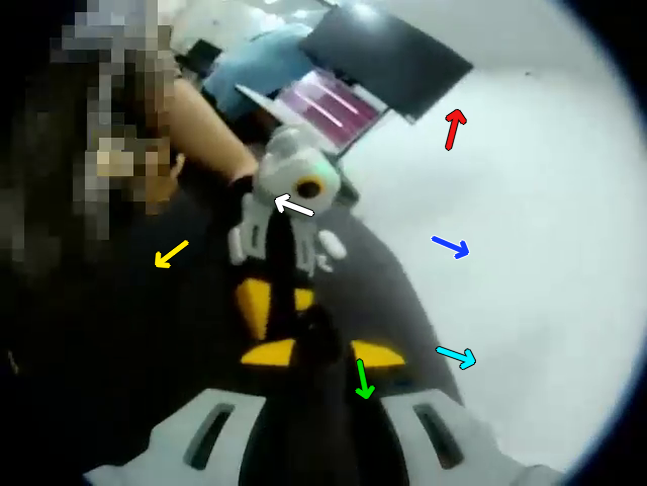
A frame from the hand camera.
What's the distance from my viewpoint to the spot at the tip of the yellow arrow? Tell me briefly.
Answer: Roughly 132 millimeters from the viewpoint.
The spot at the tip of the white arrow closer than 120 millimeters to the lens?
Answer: no
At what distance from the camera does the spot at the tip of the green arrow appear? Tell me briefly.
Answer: 61 millimeters from the camera.
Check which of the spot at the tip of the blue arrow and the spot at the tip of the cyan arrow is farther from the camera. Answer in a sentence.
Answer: It would be the spot at the tip of the blue arrow.
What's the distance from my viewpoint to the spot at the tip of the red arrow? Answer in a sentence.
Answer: I'd say 1050 millimeters.
